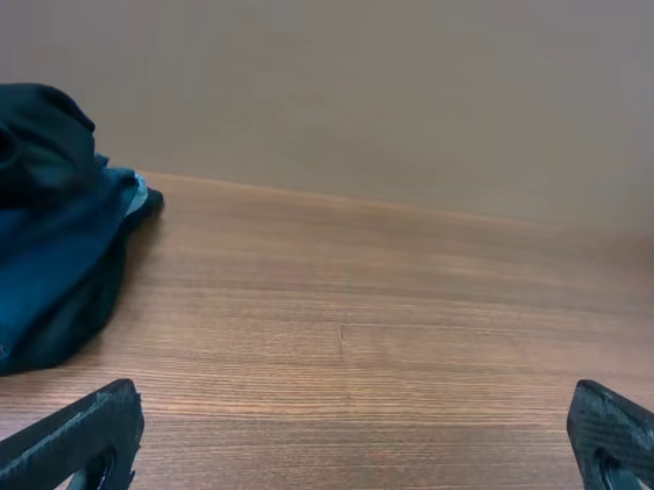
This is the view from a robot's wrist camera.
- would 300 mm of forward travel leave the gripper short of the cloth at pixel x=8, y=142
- Nope.
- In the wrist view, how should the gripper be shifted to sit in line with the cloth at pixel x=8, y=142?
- Left 214 mm, up 12 mm.
